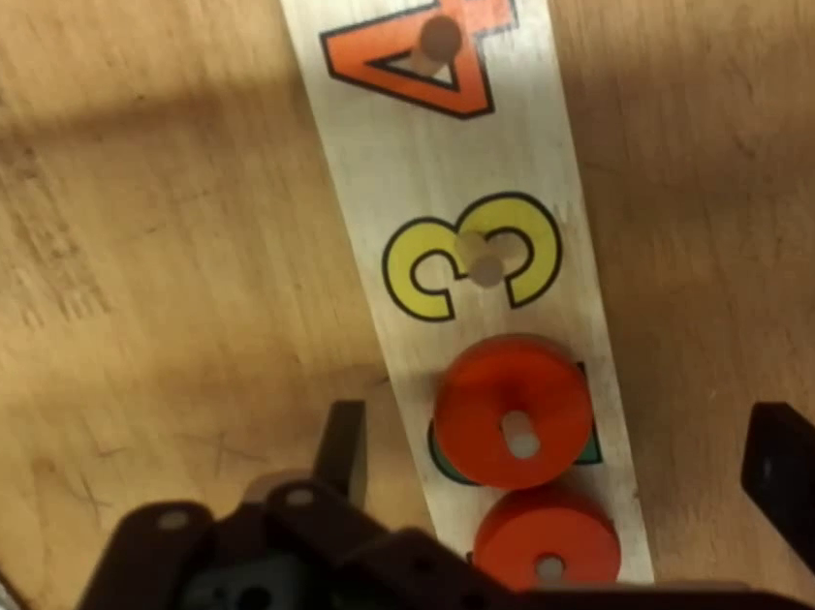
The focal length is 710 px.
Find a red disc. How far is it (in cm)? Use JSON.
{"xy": [494, 392], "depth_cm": 17.1}
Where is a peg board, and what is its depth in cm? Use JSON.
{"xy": [436, 165], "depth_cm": 16.7}
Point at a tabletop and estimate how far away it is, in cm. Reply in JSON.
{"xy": [771, 265], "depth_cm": 17.8}
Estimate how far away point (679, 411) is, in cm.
18.9
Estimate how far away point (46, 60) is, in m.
0.159
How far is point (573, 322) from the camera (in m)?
0.179
